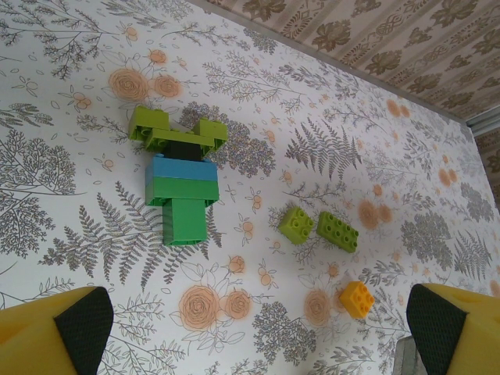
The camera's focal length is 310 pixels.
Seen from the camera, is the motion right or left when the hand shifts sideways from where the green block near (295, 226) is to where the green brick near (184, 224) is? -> left
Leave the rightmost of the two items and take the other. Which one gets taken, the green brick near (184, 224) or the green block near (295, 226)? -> the green brick
